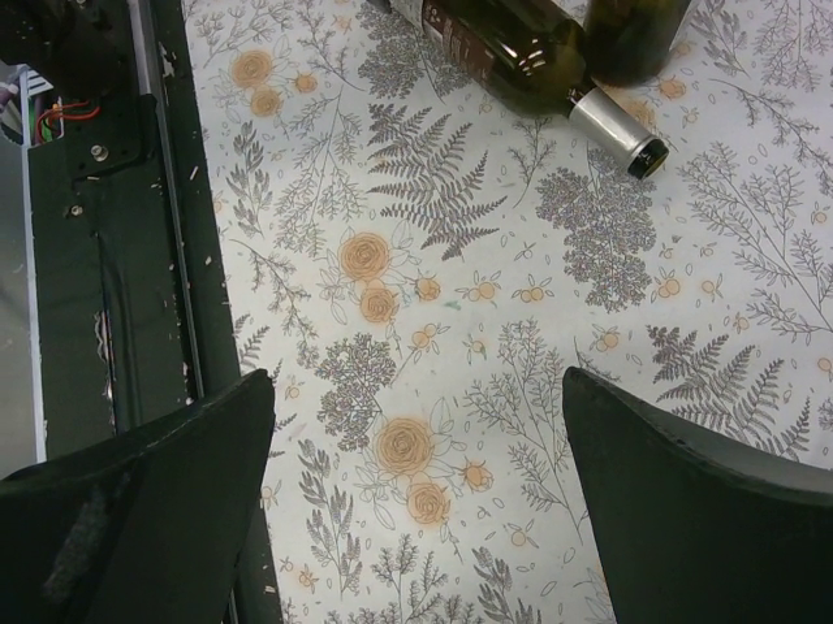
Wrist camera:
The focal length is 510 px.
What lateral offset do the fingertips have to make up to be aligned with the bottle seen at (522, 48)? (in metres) right by 0.074 m
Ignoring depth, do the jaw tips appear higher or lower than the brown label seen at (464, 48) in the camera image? lower
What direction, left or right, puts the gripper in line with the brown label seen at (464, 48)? right
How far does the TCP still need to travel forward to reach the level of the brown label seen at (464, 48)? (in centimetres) approx. 32.2 cm
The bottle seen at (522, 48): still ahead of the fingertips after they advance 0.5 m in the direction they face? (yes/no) no
